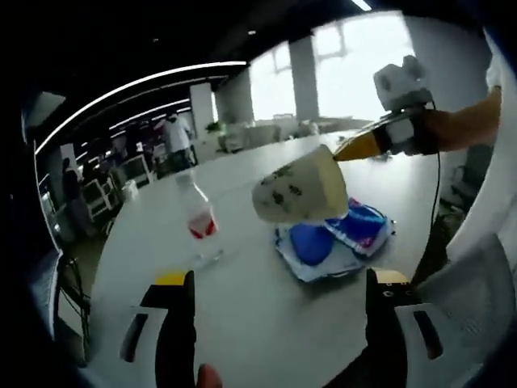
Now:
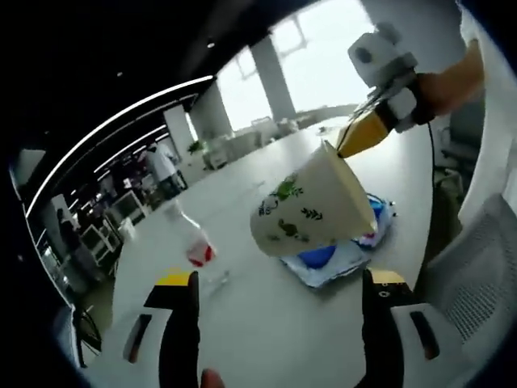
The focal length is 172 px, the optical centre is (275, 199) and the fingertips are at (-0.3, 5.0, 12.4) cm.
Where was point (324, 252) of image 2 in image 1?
[319, 251]
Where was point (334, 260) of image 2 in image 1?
[327, 261]
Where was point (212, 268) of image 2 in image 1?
[210, 243]
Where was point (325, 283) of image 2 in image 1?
[315, 280]
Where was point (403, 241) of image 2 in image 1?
[395, 258]
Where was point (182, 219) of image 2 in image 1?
[191, 191]
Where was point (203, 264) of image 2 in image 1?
[203, 237]
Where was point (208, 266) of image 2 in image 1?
[208, 240]
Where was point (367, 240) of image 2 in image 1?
[363, 249]
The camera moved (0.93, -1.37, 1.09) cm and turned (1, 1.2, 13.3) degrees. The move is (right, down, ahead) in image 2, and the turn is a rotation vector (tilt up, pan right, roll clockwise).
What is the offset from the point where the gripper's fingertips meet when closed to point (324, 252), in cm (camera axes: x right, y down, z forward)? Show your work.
Same point in image 1: (319, 251)
Lens distortion: small
Without the rotation = (319, 251) rotated by (-1, -1.2, -13.3) degrees = (327, 243)
Shift in y = 243 - 252 = -9 px, too small to triangulate
Estimated depth ≈ 27.9 cm
Right of the camera ≈ 8.4 cm
Down from the camera ≈ 9.1 cm
From the fingertips = (right, down, depth) - fingertips = (8.4, 9.1, 27.9) - (-0.3, 5.0, 12.4) = (8.7, 4.1, 15.5) cm
Would closing now pinch that exact spot? no
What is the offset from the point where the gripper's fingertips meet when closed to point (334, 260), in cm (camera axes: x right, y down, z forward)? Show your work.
Same point in image 1: (327, 261)
Lens distortion: small
Without the rotation = (327, 261) rotated by (-1, -1.2, -13.3) degrees = (337, 251)
Shift in y = 251 - 260 = -9 px, too small to triangulate
Estimated depth ≈ 26.1 cm
Right of the camera ≈ 9.7 cm
Down from the camera ≈ 10.1 cm
From the fingertips = (right, down, depth) - fingertips = (9.7, 10.1, 26.1) - (-0.3, 5.0, 12.4) = (10.0, 5.1, 13.7) cm
Would closing now pinch that exact spot? no
